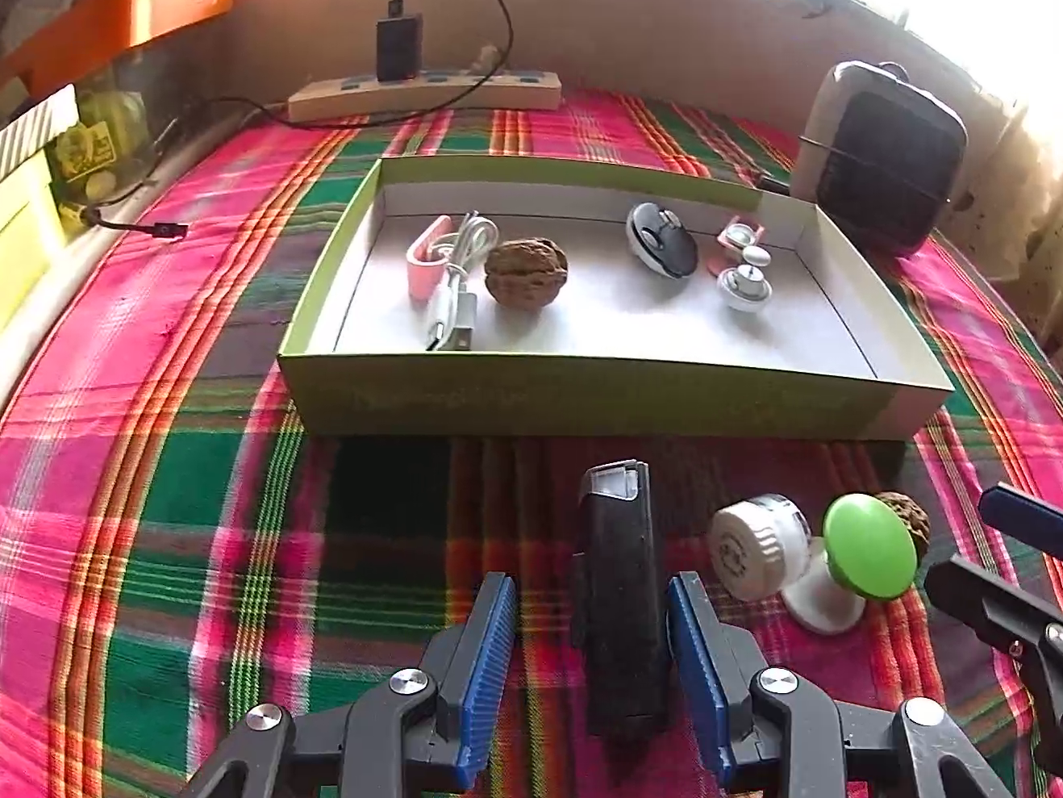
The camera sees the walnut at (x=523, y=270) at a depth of 17.4 cm.
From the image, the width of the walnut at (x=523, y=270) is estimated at 3.1 cm.
